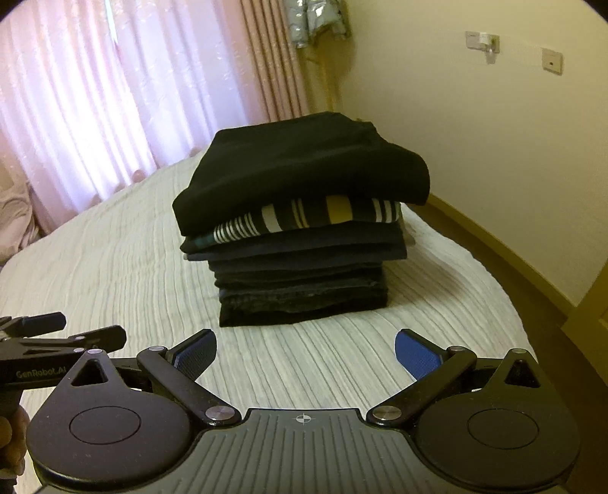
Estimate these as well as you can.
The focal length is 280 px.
depth reading for point 297,94: 1.74 m
point 448,119 depth value: 1.20 m
Distance (point 297,94, point 176,133): 0.87 m
foreground pick, point 378,329 vs point 75,165: point 378,329
